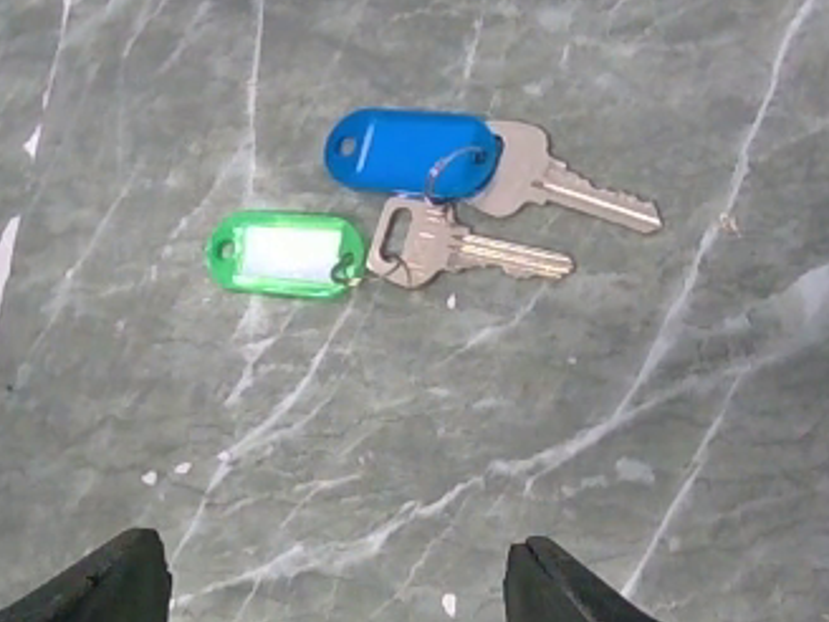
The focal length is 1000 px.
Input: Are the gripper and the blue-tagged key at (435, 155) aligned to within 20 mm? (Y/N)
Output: N
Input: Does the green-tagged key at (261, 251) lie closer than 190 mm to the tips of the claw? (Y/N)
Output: Y
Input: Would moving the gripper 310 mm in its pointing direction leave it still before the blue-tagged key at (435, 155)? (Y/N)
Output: N
